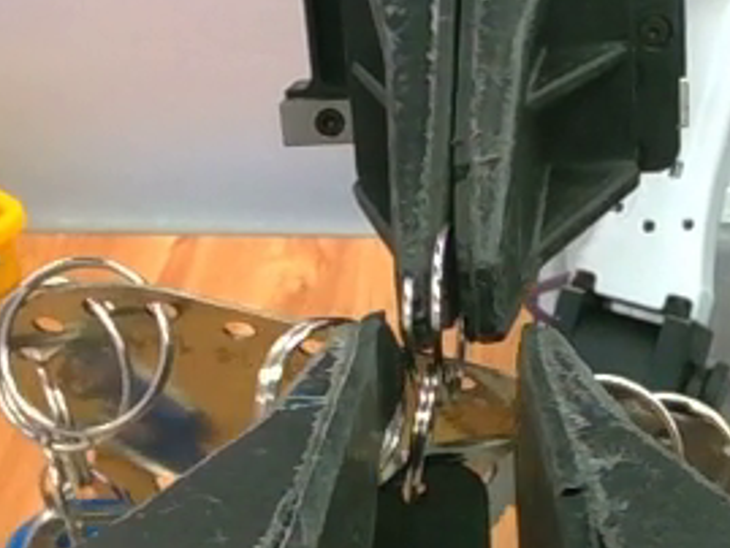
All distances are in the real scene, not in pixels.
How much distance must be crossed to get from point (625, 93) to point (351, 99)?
0.05 meters

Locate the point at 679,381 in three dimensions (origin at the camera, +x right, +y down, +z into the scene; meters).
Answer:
(0.143, 0.049, 0.527)

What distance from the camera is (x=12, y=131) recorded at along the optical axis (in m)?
0.92

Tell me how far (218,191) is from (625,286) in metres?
0.47

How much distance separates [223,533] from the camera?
3.35 inches

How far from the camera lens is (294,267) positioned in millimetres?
836

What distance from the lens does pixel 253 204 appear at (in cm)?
94.1

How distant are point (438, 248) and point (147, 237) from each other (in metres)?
0.75

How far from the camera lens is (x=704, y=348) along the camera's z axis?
1.778 ft

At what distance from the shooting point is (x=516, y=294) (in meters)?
0.16

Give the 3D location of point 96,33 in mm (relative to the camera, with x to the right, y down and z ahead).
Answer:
(-193, -175, 860)

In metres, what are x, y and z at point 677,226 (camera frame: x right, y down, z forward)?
(0.145, -0.022, 0.534)

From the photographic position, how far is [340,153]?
0.90 meters

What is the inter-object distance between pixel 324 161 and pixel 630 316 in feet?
1.36

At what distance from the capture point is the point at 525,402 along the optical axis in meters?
0.14

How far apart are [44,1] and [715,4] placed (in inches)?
20.00

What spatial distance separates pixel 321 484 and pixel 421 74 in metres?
0.08

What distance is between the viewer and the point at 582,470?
0.10 meters
